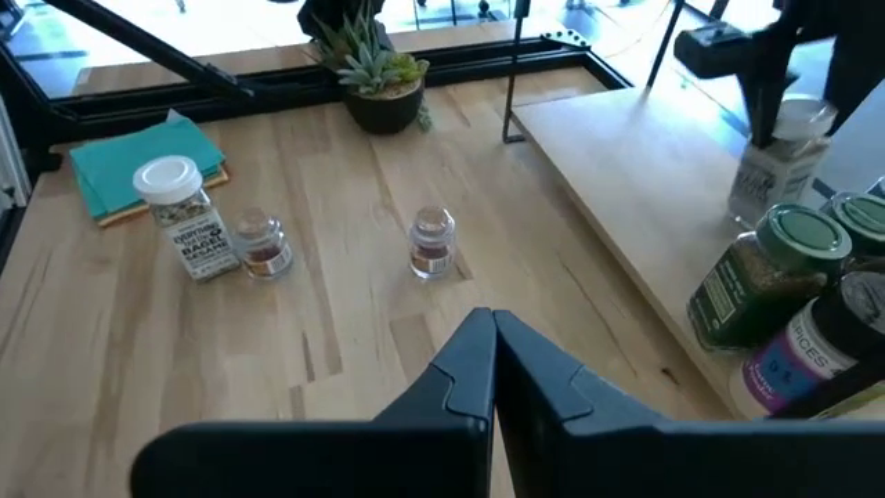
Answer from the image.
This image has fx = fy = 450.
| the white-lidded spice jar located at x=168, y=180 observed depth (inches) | 13.0 |
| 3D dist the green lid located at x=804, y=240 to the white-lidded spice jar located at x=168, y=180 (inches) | 16.6 |
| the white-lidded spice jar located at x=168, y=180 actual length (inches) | 4.3 |
